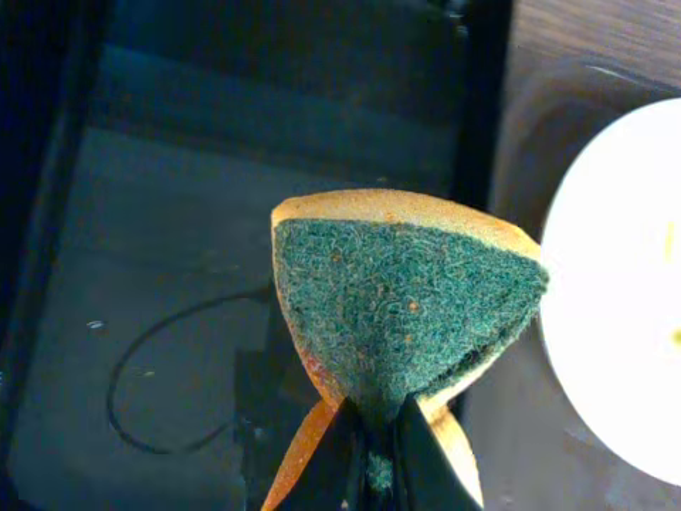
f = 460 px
Range to the sponge seen at <403, 304>? Roughly is fine.

I'd say 8 cm.

Range to the point at <50, 425>? Roughly is fine.

I'd say 20 cm.

Range to the black tray seen at <142, 286>? Roughly is fine.

I'd say 20 cm.

Range to the point at <31, 379>? Roughly is fine.

I'd say 20 cm.

Range to the streaked plate seen at <680, 300>? Roughly is fine.

I'd say 22 cm.

Range to the point at <54, 152>? Roughly is fine.

I'd say 21 cm.

What's the camera depth reading for the point at <3, 226>? Roughly is fine.

It's 19 cm away.

